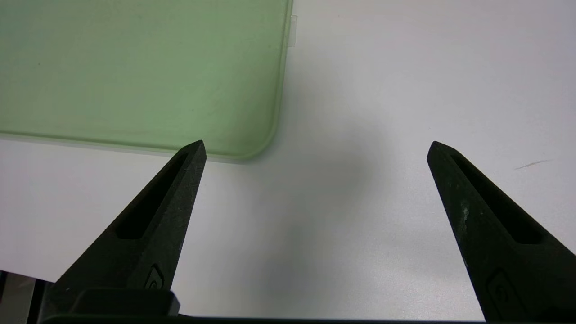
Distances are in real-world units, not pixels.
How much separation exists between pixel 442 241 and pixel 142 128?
28.7 cm

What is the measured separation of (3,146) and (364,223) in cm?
40.1

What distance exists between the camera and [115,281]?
2.39 inches

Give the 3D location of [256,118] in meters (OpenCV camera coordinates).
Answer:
(-0.030, -0.041, 0.264)

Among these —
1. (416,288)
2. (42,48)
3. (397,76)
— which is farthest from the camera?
(42,48)

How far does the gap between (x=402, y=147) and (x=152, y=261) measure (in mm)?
208

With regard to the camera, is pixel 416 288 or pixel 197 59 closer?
pixel 416 288

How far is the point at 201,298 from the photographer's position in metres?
0.257

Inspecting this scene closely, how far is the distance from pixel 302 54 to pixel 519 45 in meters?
0.172

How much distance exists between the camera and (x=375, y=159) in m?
0.238

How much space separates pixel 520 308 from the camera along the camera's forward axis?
6.7cm

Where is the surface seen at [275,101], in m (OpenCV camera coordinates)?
(-0.014, -0.056, 0.261)

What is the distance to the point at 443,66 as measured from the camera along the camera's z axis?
0.235 m

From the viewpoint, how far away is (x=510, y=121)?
0.723 feet

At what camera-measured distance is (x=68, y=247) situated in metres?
0.293

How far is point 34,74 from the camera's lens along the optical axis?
12.95 inches

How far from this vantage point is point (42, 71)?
12.86 inches

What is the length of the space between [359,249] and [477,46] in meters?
0.188

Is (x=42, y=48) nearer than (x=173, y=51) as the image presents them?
No

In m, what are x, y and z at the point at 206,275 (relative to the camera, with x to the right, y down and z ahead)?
(-0.074, 0.099, 0.258)

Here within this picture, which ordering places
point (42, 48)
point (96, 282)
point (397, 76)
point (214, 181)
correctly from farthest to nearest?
point (42, 48)
point (214, 181)
point (397, 76)
point (96, 282)

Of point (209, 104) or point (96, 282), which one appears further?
point (209, 104)

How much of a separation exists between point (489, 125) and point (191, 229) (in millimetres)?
264
